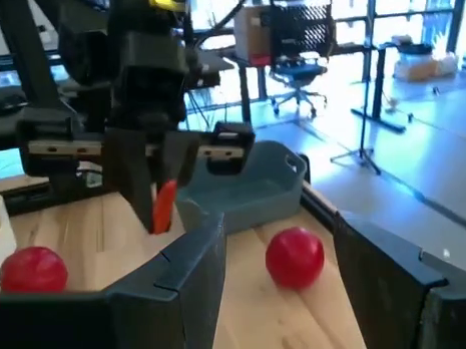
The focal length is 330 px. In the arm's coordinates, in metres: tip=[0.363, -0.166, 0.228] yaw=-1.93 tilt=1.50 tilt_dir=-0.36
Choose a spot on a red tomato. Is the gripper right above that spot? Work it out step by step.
Red tomato: pixel (295, 258)
Where the gripper would land: below the picture
Offset right in the picture ≈ 0.026 m
Offset up in the picture ≈ 0.197 m
Picture right, in the arm's axes = (cos(yaw), sin(yaw)) = (cos(-1.93), sin(-1.93)) = (-0.352, -0.936)
Picture up, in the arm's axes = (-sin(yaw), cos(yaw)) = (0.936, -0.352)
Move = offset right × picture right + offset up × picture up = 0.026 × (-0.352, -0.936) + 0.197 × (0.936, -0.352) = (0.175, -0.094) m
New position = tip + move = (0.363, -0.166) + (0.175, -0.094) = (0.538, -0.260) m
Length of the move = √(0.175² + (-0.094)²) = 0.199 m
Lined up (within 0.02 m)? 0.199 ≥ 0.02, so no
